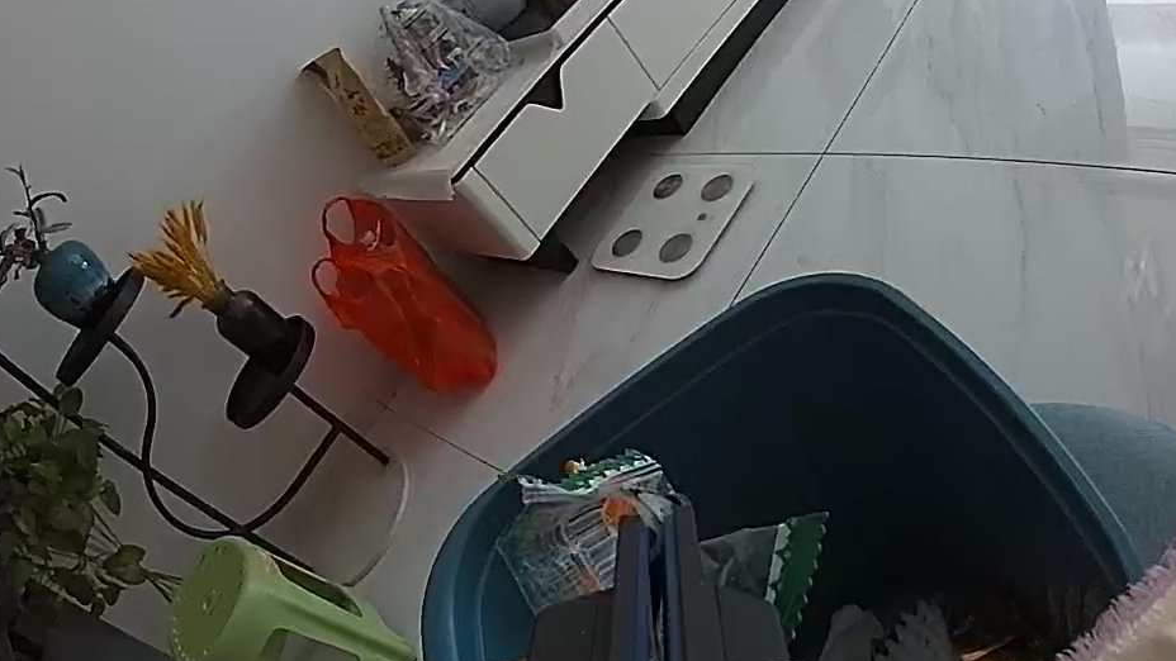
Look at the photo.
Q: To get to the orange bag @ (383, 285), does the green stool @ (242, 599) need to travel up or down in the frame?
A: Up
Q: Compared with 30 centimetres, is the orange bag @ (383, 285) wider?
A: Nope
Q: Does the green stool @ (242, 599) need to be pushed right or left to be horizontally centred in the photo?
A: Right
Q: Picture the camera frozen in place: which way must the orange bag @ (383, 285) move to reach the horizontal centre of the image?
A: Right
